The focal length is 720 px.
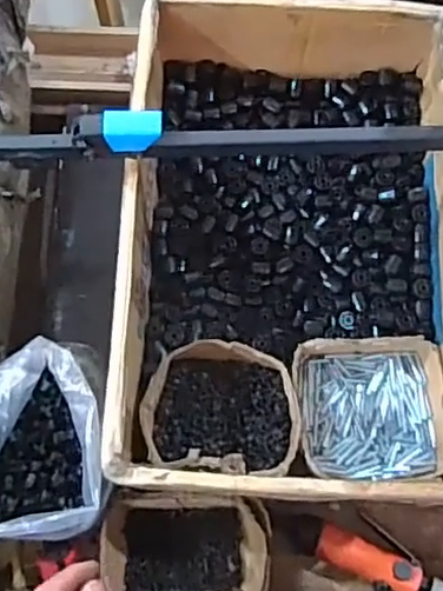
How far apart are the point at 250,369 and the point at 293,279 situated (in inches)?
4.61

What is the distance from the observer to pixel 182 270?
83.8 cm

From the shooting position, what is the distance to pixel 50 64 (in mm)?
996

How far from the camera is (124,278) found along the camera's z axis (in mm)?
696

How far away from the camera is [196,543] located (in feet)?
2.670

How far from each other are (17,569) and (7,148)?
1.533ft

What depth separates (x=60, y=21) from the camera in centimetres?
131.8

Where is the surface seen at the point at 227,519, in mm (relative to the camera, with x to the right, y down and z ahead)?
(7, 252, 825)

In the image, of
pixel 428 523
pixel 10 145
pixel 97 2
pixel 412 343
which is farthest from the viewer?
pixel 97 2

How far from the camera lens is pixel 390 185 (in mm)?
833

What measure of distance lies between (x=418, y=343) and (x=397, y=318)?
0.048 metres

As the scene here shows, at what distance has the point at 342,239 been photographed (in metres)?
0.840

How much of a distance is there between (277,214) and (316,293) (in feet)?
0.355

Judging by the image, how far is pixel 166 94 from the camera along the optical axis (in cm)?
87.8

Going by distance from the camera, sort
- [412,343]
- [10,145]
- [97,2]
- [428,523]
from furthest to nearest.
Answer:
[97,2]
[428,523]
[412,343]
[10,145]

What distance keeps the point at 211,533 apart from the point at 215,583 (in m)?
0.050

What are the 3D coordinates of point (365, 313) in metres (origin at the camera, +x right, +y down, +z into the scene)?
(0.164, 0.020, 0.816)

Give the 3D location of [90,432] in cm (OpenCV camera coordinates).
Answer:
(-12.3, 12.8, 68.3)

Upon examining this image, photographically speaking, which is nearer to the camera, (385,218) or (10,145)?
(10,145)

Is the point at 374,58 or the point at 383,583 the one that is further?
the point at 374,58

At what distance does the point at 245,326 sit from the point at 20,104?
1.159 feet

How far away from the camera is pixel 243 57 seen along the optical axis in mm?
883

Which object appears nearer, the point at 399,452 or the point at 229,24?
the point at 399,452
